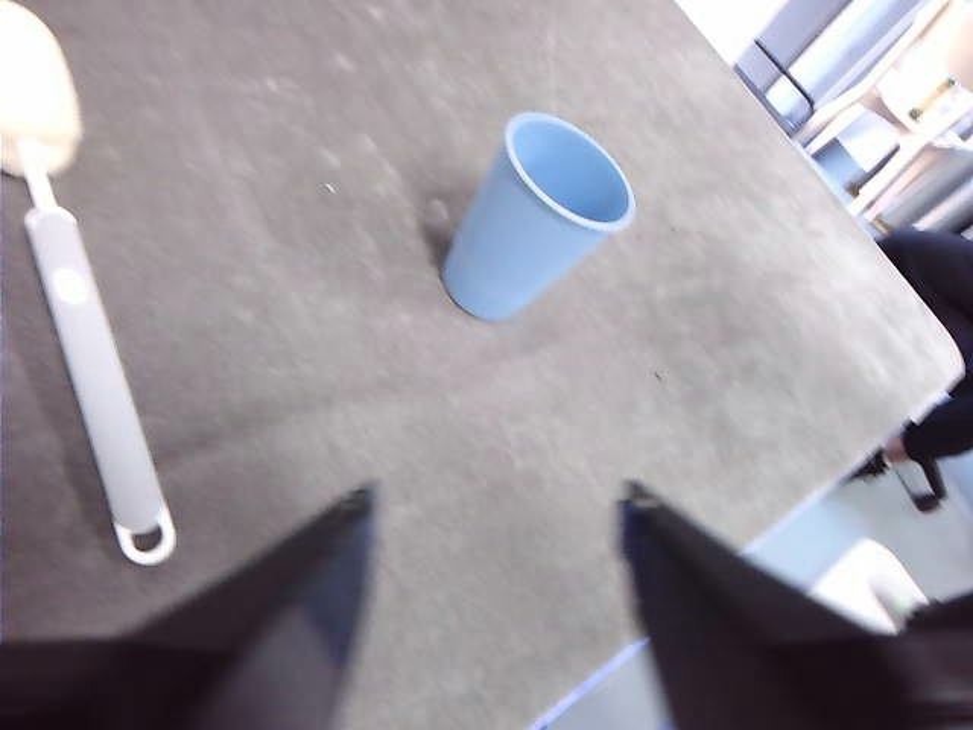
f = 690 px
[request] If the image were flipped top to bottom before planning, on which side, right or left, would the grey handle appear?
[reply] left
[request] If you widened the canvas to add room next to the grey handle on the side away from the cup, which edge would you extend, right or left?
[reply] left
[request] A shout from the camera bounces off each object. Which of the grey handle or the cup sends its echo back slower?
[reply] the cup
